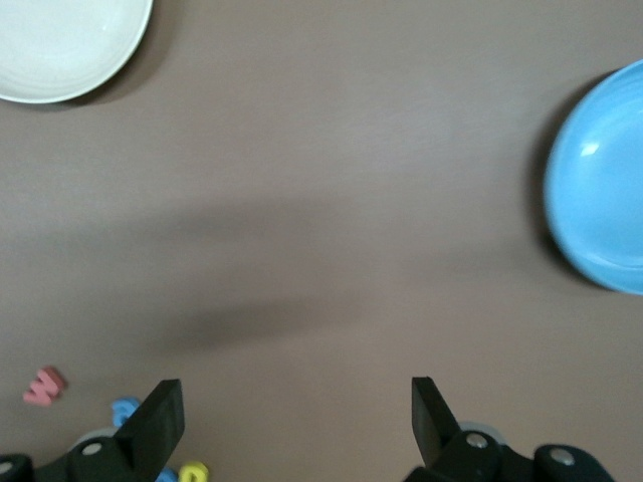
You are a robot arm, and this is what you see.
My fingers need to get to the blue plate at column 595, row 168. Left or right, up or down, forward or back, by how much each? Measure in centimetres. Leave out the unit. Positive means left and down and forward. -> -24.4, -10.3, 17.5
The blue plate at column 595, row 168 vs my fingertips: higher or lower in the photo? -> higher
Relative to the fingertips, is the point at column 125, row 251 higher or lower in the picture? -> higher
